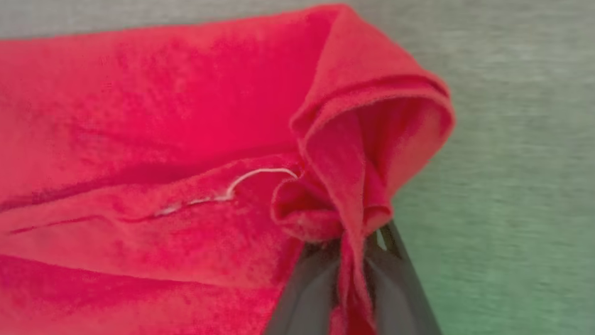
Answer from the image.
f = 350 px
Work out how much farther the surface at x=254, y=94 lies from the camera than the surface at x=570, y=35 does.
A. 0.037 meters
B. 0.062 meters
C. 0.104 meters
A.

What's the camera's distance to the surface at x=575, y=327?
A. 0.054 meters
B. 0.099 meters
C. 0.029 meters
D. 0.016 meters
B.

Quick one: depth of the surface at x=69, y=213?
A. 0.362 meters
B. 0.234 meters
C. 0.152 meters
D. 0.098 meters
C.

Let me know the depth of the surface at x=423, y=246.
A. 0.204 meters
B. 0.109 meters
B.

What's the camera's distance to the surface at x=172, y=250?
A. 0.091 meters
B. 0.139 meters
C. 0.060 meters
B.

